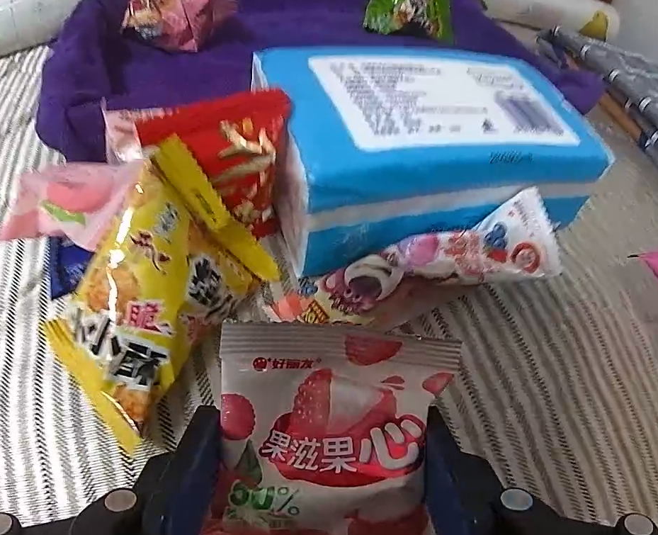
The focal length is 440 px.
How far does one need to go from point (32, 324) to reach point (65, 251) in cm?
3.3

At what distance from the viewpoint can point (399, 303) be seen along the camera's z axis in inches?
6.43

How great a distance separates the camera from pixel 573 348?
0.571ft

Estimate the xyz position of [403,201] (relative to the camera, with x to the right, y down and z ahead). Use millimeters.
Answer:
(27, -24, 156)

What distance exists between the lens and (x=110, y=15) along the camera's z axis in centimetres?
27.0

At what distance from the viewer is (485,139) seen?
0.511 ft

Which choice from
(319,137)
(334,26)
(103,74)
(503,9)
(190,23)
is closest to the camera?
(319,137)

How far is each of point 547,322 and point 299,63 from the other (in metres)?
0.157

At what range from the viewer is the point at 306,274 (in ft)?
0.563

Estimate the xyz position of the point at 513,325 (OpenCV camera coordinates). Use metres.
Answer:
(0.081, 0.024, 0.177)

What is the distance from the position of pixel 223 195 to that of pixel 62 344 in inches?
3.20

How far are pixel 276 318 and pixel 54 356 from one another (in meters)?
0.090

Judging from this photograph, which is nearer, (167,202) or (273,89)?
(167,202)

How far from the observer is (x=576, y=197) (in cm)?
19.4

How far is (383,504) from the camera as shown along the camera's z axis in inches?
3.80

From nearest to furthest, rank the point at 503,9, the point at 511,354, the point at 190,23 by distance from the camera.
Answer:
the point at 511,354
the point at 190,23
the point at 503,9

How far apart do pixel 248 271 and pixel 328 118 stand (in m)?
0.063

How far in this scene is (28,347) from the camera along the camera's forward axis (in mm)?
141

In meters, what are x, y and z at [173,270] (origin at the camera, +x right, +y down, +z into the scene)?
(-0.044, 0.000, 0.120)

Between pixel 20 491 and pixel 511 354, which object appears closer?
pixel 20 491

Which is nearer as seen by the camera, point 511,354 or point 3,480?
point 3,480

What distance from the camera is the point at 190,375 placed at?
144mm

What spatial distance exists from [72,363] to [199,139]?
8.9 centimetres
